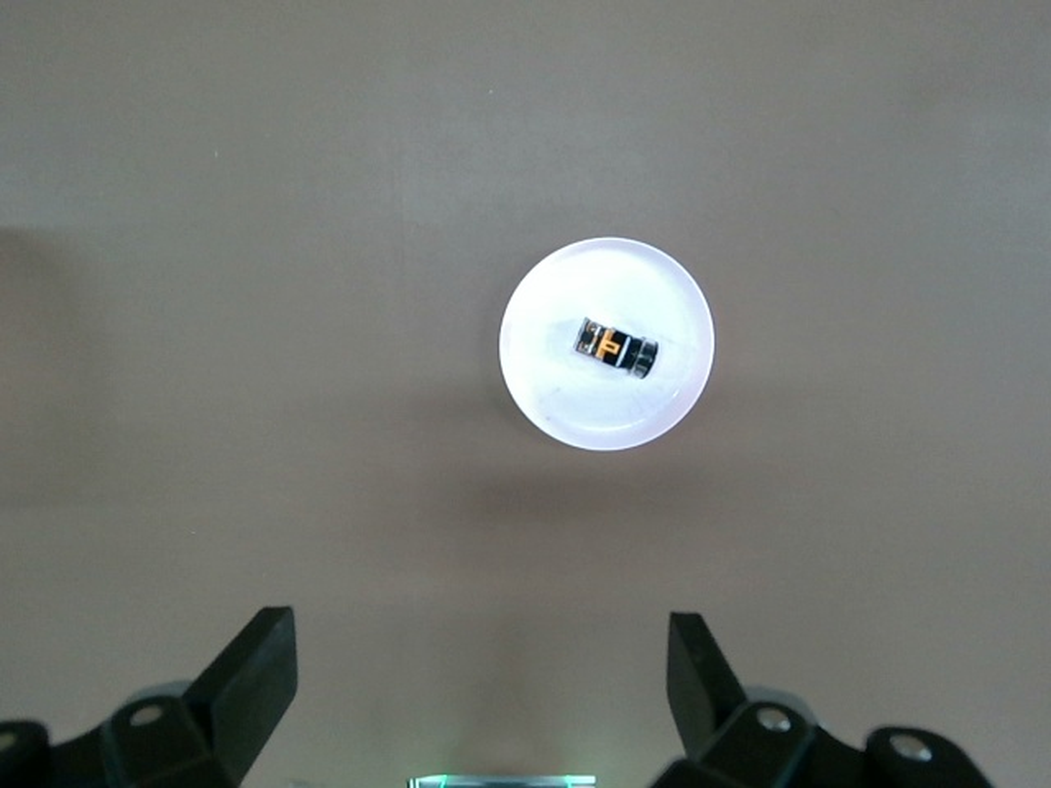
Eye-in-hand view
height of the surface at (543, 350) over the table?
0.0cm
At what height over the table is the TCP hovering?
42.0cm
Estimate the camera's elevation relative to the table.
56.9cm
